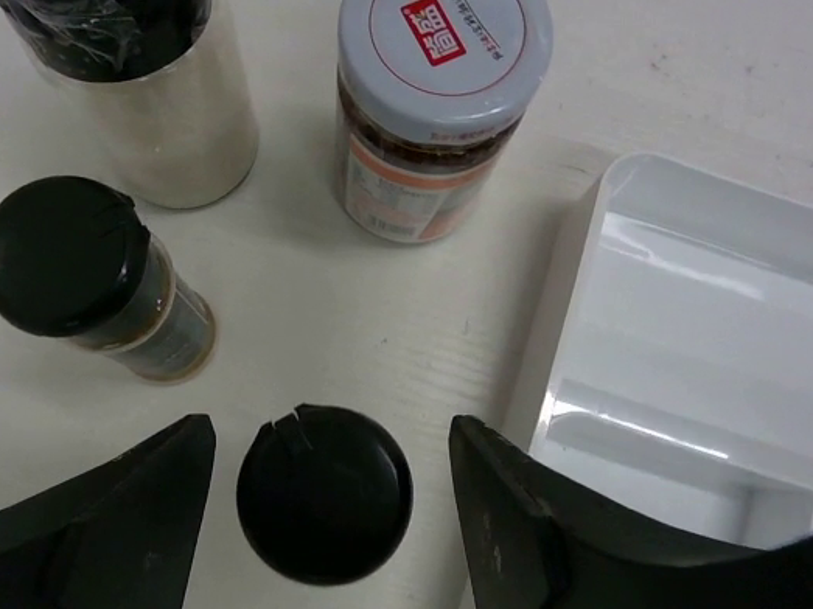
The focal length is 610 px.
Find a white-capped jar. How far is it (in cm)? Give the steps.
Position in the image: (443, 59)
Endpoints: (339, 112), (523, 112)
Size in pixels = 523 − 339 = 184 px
Physical size ≈ 5.5 cm
Distance from the camera = focal length × physical size / size in pixels = 610 × 5.5 / 184 = 18.2 cm
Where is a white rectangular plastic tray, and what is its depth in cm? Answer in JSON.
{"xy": [689, 378], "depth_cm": 25.0}
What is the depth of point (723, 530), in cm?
23.8
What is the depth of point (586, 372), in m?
0.248
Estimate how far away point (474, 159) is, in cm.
18.7
